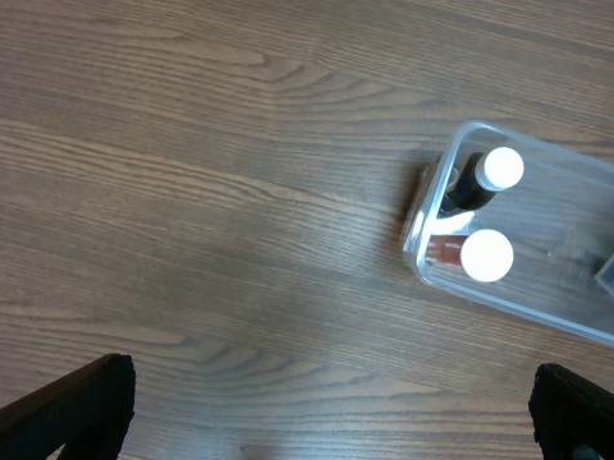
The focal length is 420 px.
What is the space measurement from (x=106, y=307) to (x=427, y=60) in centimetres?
39.6

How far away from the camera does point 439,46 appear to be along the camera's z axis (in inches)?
16.28

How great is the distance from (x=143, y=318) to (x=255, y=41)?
29.0cm

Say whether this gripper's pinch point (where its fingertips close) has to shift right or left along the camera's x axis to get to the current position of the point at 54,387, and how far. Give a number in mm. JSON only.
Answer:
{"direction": "left", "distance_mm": 50}

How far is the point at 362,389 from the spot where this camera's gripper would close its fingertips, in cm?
33.1

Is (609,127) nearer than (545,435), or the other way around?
(545,435)

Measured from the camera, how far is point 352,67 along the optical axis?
0.412 metres

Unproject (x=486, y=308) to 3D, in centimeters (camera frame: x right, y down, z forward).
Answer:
(17.9, 7.8, 40.3)

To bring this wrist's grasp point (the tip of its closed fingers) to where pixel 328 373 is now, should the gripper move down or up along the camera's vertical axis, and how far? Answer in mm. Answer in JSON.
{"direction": "down", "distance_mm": 105}

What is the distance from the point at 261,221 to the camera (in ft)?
1.331

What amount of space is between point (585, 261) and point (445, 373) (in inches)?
7.22

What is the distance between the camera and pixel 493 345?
1.317 ft

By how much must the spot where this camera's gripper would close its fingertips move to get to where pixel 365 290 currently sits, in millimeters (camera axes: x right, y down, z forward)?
(52, 25, 308)

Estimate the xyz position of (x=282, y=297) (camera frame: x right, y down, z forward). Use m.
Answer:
(-0.023, 0.065, 0.403)

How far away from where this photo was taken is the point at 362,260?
404 mm

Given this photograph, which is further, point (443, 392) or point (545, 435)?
point (443, 392)

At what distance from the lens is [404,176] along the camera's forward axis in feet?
1.338

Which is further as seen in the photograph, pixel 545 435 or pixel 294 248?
pixel 294 248

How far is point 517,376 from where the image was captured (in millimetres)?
400

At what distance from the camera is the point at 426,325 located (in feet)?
1.320

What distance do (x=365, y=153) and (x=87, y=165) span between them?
0.876ft

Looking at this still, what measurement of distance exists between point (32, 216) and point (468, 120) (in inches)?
17.07

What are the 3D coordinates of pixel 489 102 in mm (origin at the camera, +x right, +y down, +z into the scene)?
(186, -130, 411)

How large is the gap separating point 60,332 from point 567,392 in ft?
1.421

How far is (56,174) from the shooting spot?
0.407 m
